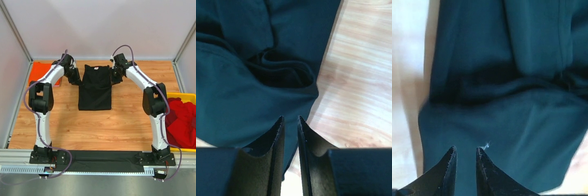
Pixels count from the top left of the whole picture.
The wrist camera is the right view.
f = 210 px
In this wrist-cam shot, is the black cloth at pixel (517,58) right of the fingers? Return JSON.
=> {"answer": true}
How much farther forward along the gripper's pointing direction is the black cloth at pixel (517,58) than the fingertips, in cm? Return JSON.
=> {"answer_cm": 7.9}
